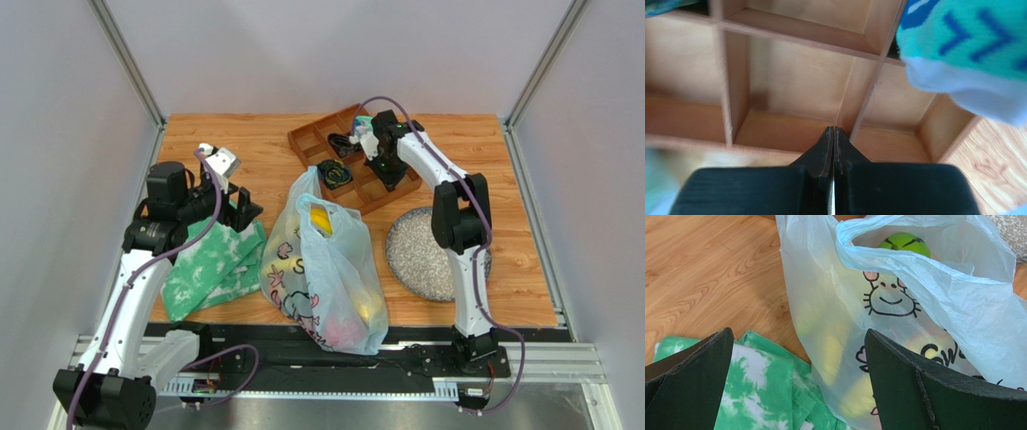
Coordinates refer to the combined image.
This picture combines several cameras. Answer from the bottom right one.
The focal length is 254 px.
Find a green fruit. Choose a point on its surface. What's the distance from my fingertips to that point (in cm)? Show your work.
Where the fingertips would meet: pixel (798, 336), depth ≈ 14.9 cm
Green fruit: pixel (905, 243), depth ≈ 35.2 cm
Forward = object depth - fingertip depth = 35.2 - 14.9 = 20.3 cm
Right of the fingertips ≈ 14.8 cm
Down from the fingertips ≈ -10.3 cm
Total distance = √(forward² + right² + down²) = √(20.3² + 14.8² + (-10.3)²) = 27.2 cm
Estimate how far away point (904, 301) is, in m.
0.278
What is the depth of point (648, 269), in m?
0.413
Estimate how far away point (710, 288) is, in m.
0.408
